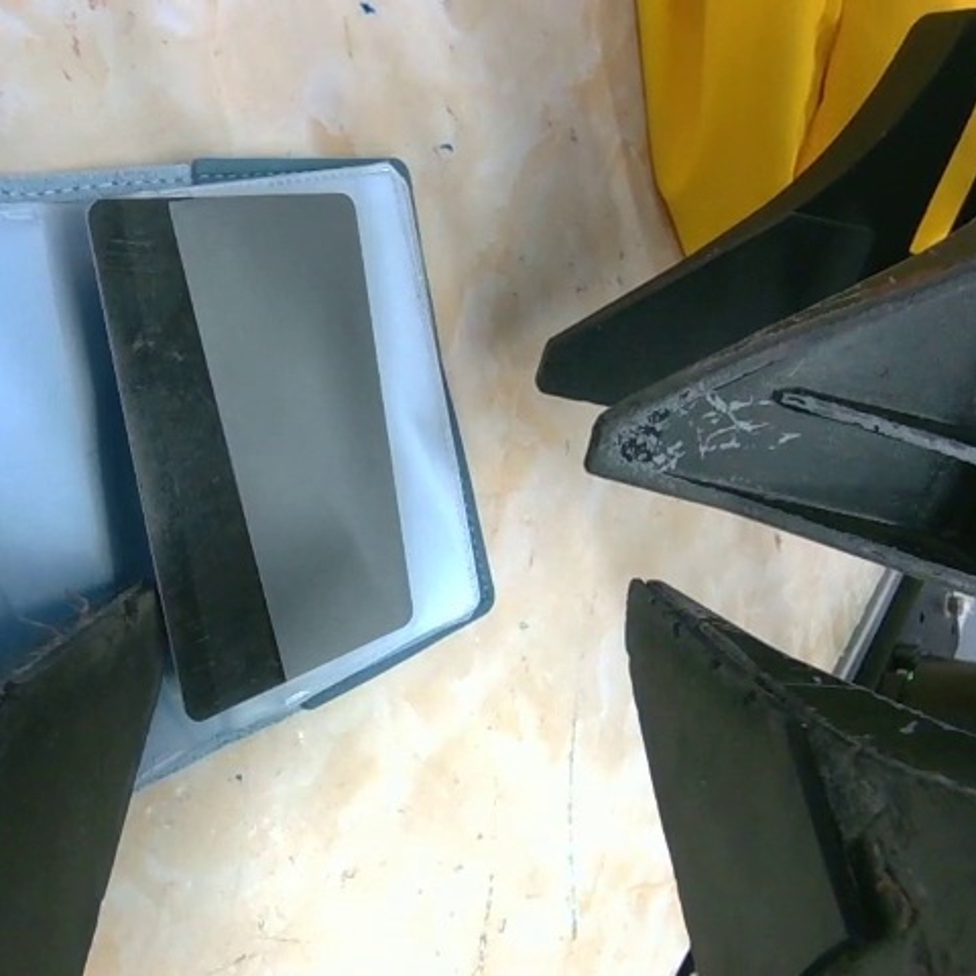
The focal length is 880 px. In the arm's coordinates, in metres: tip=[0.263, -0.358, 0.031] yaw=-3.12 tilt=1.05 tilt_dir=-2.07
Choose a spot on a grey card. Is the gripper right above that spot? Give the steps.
Grey card: at (271, 249)
Going straight down, the gripper lands at: (317, 590)
Gap right in the image ≈ -0.012 m
Gap up in the image ≈ 0.061 m
Image right, in the arm's axes = (cos(yaw), sin(yaw)) = (cos(-3.12), sin(-3.12)) = (-1.000, -0.022)
Image up, in the arm's axes = (-sin(yaw), cos(yaw)) = (0.022, -1.000)
Move = gap right * image right + gap up * image up = -0.012 * (-1.000, -0.022) + 0.061 * (0.022, -1.000) = (0.013, -0.061) m
Target = tip + move = (0.263, -0.358) + (0.013, -0.061) = (0.276, -0.419) m
Length of the move = sqrt(0.013^2 + (-0.061)^2) = 0.062 m
Lined up (within 0.02 m)? 0.062 >= 0.02, so no
